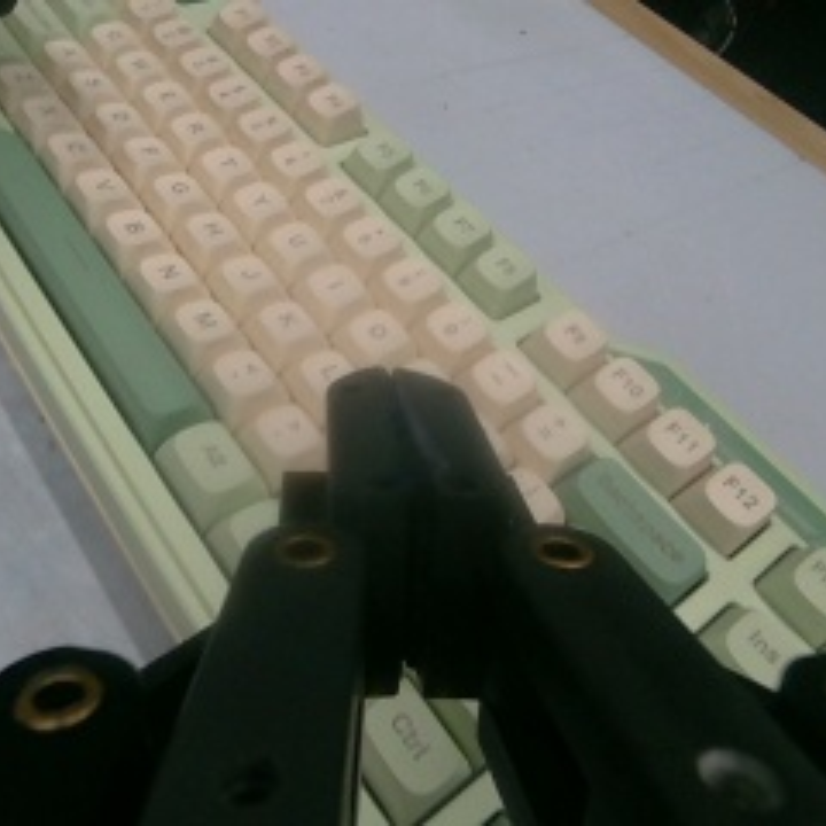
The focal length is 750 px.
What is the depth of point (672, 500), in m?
0.18
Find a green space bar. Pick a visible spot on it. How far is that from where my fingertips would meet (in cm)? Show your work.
Where the fingertips would meet: at (388, 456), depth ≈ 11.2 cm
Green space bar: at (160, 404), depth ≈ 17.2 cm
Ahead = object depth − fingertip depth = 17.2 − 11.2 = 6.0 cm
Right of the fingertips ≈ -4.8 cm
Down from the fingertips ≈ -0.8 cm
Straight-line distance = √(ahead² + right² + down²) = √(6.0² + (-4.8)² + (-0.8)²) = 7.7 cm
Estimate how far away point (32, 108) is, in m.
0.22
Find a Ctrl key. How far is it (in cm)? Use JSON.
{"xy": [414, 765], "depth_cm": 13.6}
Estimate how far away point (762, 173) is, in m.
0.36
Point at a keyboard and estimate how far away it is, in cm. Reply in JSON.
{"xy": [215, 246], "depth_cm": 20.4}
